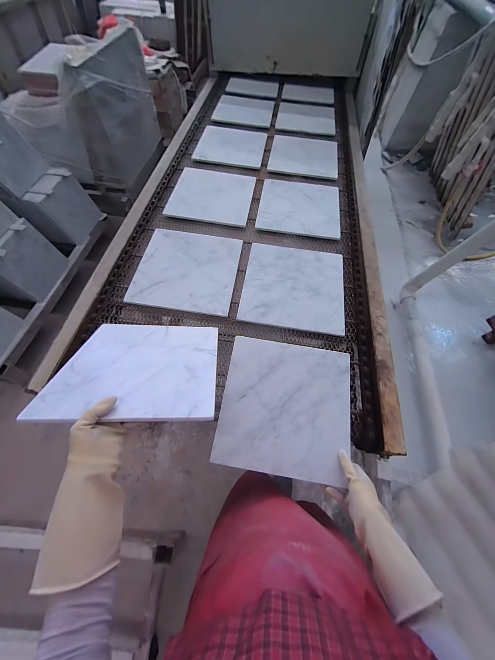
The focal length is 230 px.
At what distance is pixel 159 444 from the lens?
1151mm

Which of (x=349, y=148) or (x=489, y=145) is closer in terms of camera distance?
(x=349, y=148)

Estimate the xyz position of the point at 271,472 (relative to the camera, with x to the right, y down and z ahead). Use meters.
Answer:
(0.052, 0.308, 0.506)

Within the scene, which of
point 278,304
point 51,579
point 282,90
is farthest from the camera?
point 282,90

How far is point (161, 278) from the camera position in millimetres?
709

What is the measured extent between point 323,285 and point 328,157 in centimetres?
70.7

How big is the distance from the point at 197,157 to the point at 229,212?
1.229 ft

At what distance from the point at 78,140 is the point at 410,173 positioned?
8.393ft

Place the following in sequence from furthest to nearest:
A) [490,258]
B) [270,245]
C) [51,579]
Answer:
[490,258], [270,245], [51,579]

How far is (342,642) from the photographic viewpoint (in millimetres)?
192

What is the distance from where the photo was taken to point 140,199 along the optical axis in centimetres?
87.5

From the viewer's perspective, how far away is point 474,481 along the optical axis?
0.929 m

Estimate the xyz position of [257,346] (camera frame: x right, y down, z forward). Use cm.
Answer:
(2.7, 4.4, 61.8)

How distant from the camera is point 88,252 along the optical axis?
61.14 inches

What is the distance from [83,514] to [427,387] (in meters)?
1.414

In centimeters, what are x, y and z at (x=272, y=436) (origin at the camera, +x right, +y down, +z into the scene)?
(5.8, 24.2, 53.2)

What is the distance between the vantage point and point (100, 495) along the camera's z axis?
13.07 inches

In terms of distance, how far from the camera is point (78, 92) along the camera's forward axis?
1.187 meters

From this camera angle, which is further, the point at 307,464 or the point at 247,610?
the point at 307,464

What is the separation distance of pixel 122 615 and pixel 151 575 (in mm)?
129

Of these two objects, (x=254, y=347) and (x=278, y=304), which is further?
(x=278, y=304)

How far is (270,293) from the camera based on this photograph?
700 millimetres

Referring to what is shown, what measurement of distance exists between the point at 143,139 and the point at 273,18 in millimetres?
1096
